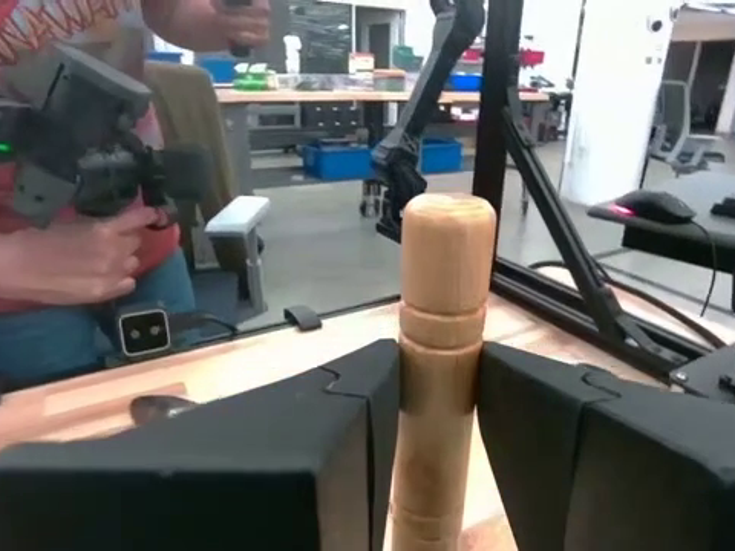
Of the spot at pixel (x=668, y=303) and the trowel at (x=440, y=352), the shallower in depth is the trowel at (x=440, y=352).
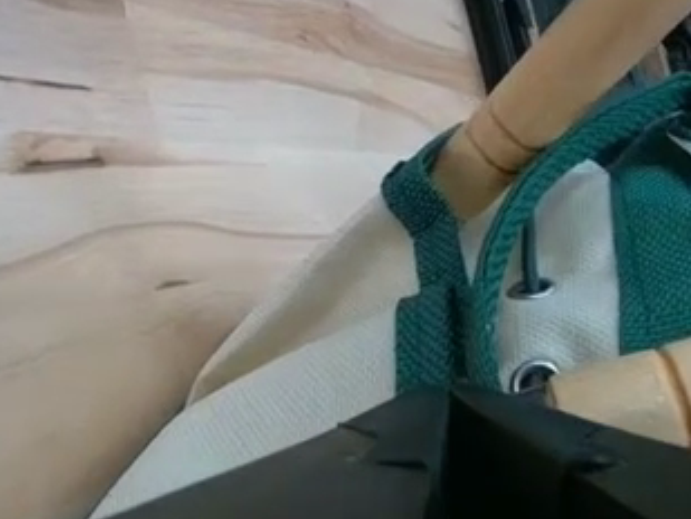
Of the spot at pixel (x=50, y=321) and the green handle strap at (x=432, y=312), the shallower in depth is the green handle strap at (x=432, y=312).
